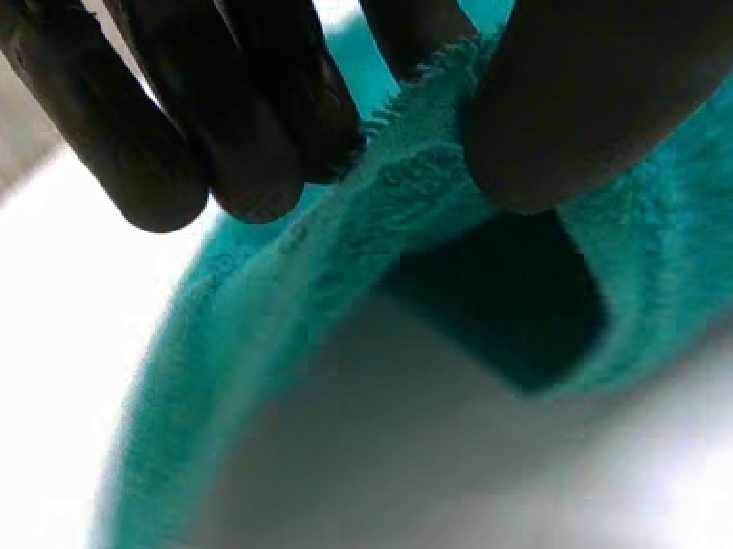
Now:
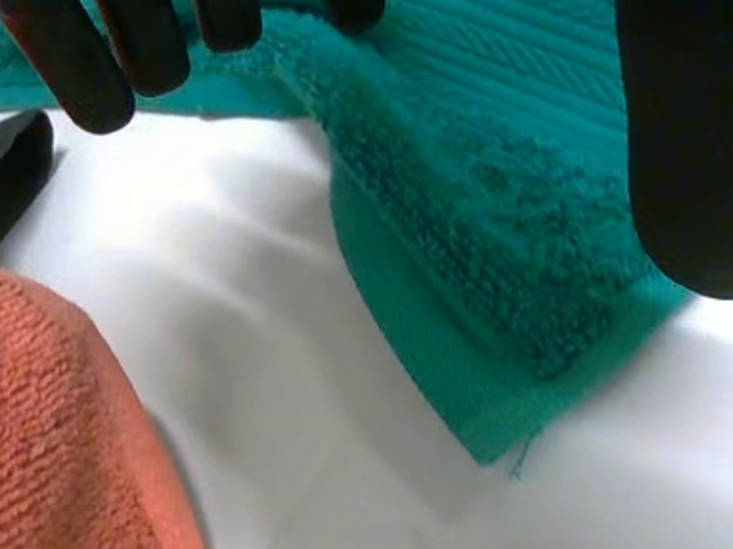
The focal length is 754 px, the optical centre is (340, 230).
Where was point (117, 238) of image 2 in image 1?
out of view
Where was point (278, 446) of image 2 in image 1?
out of view
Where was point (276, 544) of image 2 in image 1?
out of view
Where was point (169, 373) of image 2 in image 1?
out of view
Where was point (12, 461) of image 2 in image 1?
out of view
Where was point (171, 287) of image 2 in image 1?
out of view
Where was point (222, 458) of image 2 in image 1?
out of view
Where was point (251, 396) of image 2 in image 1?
out of view
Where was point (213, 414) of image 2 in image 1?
out of view
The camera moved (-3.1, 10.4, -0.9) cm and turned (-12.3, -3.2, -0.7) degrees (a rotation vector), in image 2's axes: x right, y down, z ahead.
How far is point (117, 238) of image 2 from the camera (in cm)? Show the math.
Match in image 1: out of view, so can't triangulate
Depth: about 24.9 cm
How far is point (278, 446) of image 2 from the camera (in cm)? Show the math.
Match in image 1: out of view, so can't triangulate
Depth: about 16.6 cm
